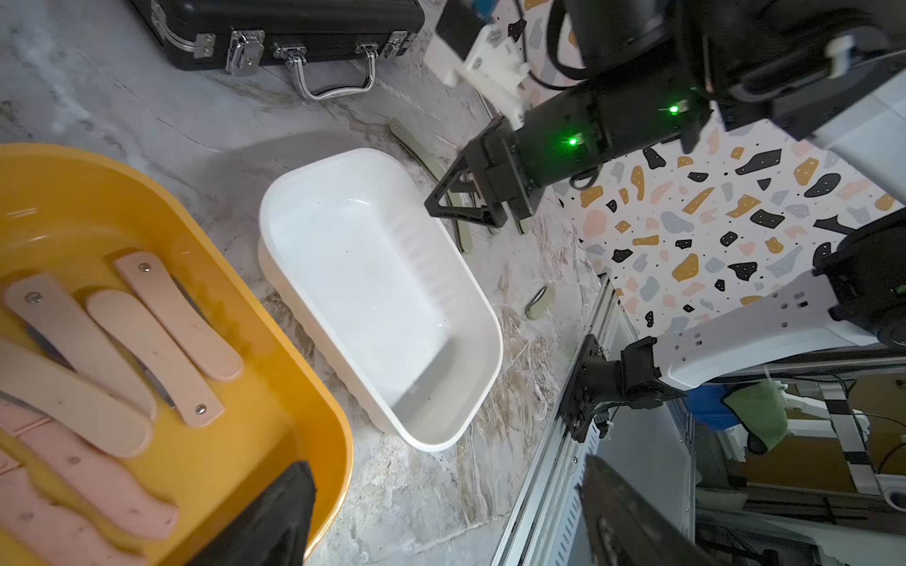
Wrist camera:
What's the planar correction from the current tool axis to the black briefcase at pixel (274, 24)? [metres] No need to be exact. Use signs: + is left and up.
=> 0.14, 0.16
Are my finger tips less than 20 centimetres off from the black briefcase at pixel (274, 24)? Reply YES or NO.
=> NO
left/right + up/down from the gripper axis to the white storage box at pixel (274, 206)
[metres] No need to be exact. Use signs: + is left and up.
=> 0.13, 0.04
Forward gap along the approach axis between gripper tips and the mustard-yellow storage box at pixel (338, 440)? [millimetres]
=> 90
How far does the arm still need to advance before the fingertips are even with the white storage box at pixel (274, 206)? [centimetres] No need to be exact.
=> 17
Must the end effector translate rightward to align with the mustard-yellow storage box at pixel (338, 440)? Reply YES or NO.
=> NO
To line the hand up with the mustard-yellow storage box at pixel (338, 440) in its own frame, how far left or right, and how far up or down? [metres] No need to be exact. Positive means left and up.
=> 0.08, -0.09
